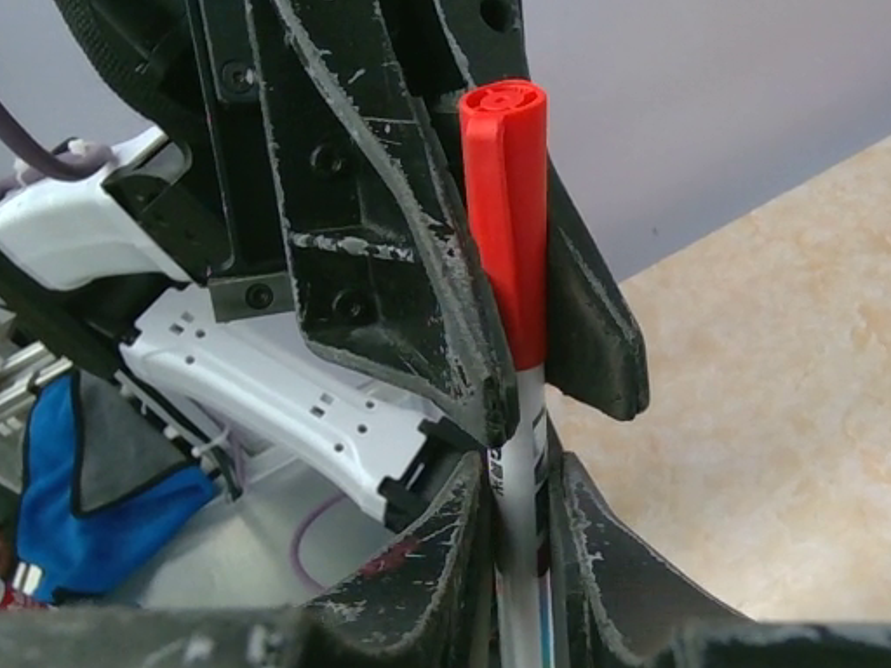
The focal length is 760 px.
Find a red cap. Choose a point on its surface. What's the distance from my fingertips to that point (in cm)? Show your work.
Where the fingertips would meet: pixel (526, 467), depth ≈ 14.9 cm
Red cap: pixel (502, 110), depth ≈ 10.3 cm
Ahead = object depth − fingertip depth = 10.3 − 14.9 = -4.6 cm
Right of the fingertips ≈ -0.2 cm
Down from the fingertips ≈ -5.5 cm
Distance = √(ahead² + right² + down²) = √((-4.6)² + (-0.2)² + (-5.5)²) = 7.2 cm
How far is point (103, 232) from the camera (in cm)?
38.7
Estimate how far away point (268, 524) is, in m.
0.720
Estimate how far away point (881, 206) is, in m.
0.679
